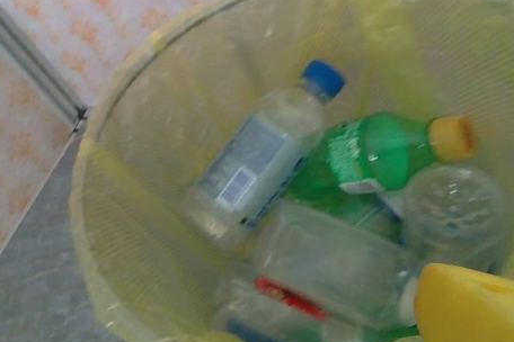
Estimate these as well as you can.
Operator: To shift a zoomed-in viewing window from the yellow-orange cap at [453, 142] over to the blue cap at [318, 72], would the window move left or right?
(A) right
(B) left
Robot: (B)
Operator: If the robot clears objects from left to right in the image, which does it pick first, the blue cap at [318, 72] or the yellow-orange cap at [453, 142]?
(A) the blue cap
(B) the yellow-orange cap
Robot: (A)
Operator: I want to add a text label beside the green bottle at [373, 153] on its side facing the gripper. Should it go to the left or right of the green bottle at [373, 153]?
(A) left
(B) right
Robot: (A)
